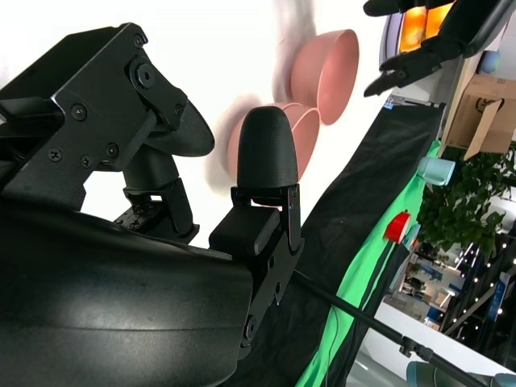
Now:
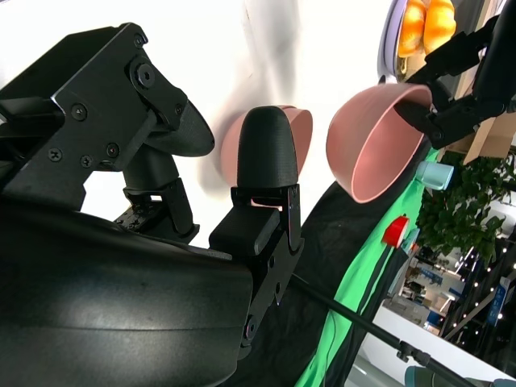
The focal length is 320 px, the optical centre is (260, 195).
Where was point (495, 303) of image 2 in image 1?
[495, 298]
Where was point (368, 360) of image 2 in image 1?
[370, 356]
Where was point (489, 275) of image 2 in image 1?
[489, 270]
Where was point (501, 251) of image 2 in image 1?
[500, 247]
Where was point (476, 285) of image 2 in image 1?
[475, 280]
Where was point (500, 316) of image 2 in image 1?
[500, 311]
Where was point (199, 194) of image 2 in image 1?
[205, 192]
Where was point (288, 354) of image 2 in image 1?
[291, 350]
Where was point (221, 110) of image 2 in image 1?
[228, 108]
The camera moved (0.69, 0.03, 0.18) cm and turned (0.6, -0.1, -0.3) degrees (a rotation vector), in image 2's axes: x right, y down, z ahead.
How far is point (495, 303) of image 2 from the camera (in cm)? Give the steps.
Same point in image 1: (495, 298)
Lens distortion: small
Without the rotation = (495, 298) rotated by (-0.6, 0.1, 0.3) degrees = (496, 303)
Parallax in x = 496 - 495 = 1 px, too small to triangulate
Estimated depth: about 435.3 cm
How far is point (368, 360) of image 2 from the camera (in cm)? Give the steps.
Same point in image 1: (370, 356)
Lens distortion: small
Without the rotation = (370, 356) rotated by (-0.6, 0.1, 0.3) degrees = (370, 361)
Parallax in x = 370 - 368 = 2 px, too small to triangulate
Estimated depth: about 155.7 cm
